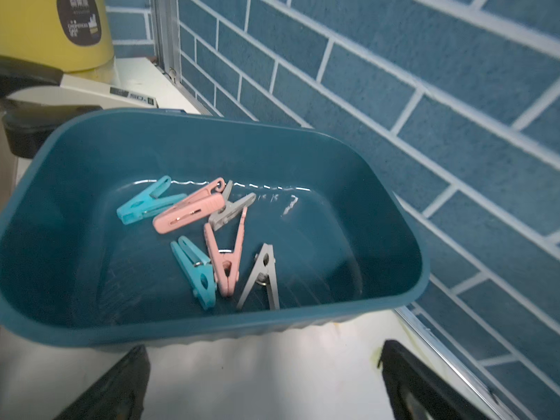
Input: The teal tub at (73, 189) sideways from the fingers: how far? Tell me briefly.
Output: Looks like 12.5 cm left.
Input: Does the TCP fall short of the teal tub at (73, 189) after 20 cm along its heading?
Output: No.
